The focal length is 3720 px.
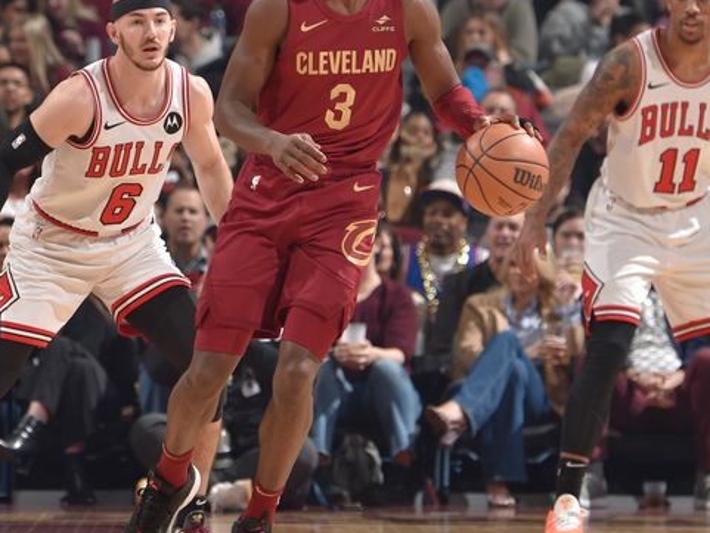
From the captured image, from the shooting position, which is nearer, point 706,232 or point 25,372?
point 706,232

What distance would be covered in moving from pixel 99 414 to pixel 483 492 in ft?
7.51

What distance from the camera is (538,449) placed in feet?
63.8

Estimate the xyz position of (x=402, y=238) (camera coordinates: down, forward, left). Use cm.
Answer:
(-17, 2198, -28)

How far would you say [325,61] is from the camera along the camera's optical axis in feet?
38.6

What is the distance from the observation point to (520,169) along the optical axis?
38.4 ft

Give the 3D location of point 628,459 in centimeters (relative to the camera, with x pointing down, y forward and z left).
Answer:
(102, 1964, -144)

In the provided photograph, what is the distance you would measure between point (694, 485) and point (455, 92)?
26.5 ft

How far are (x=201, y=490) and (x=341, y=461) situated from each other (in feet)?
19.7

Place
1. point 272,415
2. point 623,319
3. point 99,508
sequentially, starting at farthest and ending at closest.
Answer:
point 99,508, point 623,319, point 272,415

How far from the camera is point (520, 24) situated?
1041 inches

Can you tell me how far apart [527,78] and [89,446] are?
571 cm

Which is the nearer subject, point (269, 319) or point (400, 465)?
point (269, 319)

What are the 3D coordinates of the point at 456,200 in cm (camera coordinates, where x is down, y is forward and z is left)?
(-38, 2130, -58)

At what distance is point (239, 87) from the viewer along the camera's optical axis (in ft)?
38.4

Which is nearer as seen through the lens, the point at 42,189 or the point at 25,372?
the point at 42,189

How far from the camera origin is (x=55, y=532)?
1572 centimetres

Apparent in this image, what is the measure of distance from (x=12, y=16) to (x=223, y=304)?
14.6m

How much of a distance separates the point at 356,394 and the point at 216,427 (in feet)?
19.7

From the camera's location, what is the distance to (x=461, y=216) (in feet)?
70.3

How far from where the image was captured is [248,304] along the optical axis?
11.7 metres

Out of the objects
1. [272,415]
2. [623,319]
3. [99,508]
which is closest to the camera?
[272,415]

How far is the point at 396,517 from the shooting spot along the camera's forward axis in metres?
17.5
